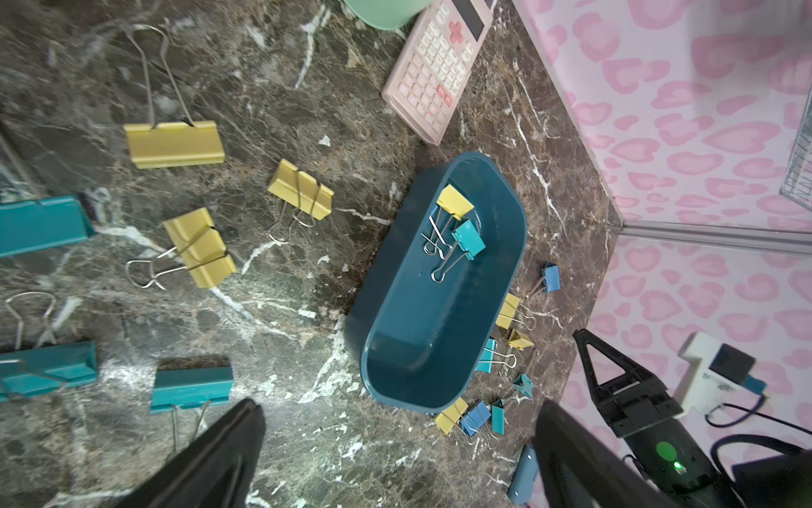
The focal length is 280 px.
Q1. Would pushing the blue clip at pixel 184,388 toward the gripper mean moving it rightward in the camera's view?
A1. Yes.

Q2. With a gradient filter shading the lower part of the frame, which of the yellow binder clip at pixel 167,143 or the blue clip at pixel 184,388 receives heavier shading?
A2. The blue clip.

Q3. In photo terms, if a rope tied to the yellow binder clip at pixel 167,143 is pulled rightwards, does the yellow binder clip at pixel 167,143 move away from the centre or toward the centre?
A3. Toward the centre.

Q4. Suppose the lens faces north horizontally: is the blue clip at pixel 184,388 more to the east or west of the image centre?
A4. West.

